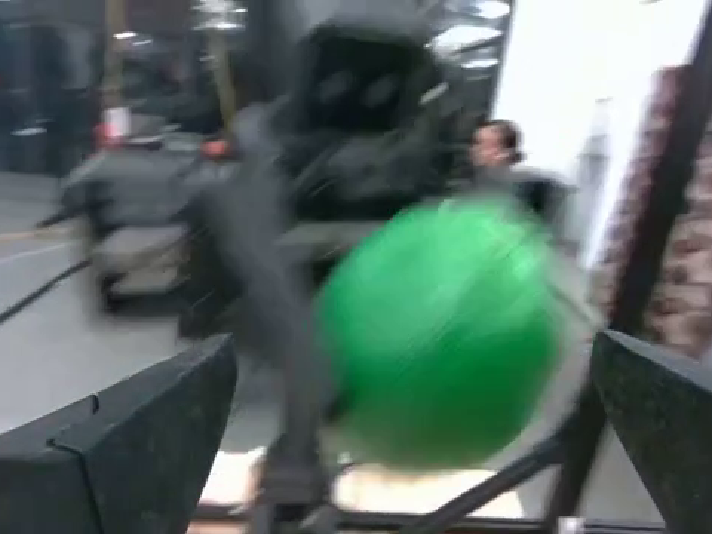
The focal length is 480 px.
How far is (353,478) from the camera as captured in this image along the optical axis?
78.7cm

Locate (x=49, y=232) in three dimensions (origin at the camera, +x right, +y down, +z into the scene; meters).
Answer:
(-2.531, -0.288, 4.026)

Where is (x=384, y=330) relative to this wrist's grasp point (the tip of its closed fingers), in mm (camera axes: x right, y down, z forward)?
(-6, -5, 10)

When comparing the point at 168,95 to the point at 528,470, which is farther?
the point at 168,95

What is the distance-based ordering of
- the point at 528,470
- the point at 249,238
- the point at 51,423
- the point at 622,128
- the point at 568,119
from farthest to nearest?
the point at 568,119 → the point at 622,128 → the point at 528,470 → the point at 249,238 → the point at 51,423

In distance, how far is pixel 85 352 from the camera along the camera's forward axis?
2561 mm

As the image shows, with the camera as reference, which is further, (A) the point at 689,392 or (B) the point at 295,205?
(B) the point at 295,205

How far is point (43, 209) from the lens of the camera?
447.5cm

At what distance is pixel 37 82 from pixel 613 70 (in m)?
5.100

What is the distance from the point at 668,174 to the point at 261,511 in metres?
0.646

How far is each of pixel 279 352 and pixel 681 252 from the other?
2.580 m

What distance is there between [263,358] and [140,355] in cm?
270.6

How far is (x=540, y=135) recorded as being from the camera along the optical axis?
15.172 ft

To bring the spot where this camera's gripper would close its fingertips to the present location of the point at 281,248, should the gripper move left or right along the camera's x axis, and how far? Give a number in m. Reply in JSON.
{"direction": "left", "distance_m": 0.036}

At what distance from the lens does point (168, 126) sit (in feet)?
13.972

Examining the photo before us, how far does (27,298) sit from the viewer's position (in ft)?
9.972

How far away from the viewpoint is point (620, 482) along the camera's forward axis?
2.011m

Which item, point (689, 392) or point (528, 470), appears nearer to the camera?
point (689, 392)

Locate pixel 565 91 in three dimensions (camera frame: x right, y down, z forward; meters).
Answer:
(1.959, -1.641, 4.417)

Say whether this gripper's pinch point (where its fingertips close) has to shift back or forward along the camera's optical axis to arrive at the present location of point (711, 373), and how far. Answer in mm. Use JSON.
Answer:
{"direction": "back", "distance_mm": 29}

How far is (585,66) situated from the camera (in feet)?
14.113

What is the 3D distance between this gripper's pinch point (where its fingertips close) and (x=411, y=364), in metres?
0.007

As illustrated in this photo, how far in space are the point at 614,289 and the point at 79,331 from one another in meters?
2.908

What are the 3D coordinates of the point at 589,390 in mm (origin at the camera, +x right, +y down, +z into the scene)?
(277, 147, 558)

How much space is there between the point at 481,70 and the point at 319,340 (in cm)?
491.9

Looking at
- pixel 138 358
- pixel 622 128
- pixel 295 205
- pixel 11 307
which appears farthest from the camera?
pixel 622 128

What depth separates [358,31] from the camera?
0.167m
